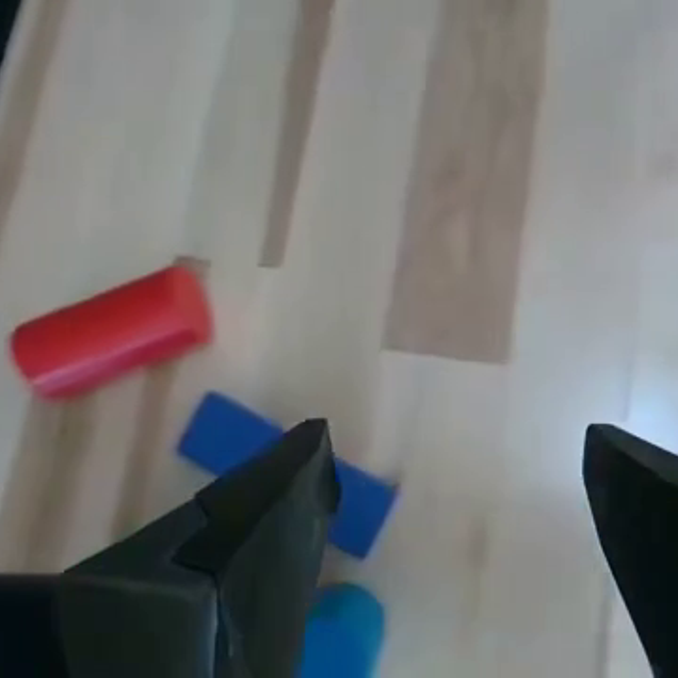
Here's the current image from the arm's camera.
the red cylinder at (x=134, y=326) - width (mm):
27
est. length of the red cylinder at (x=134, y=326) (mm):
65
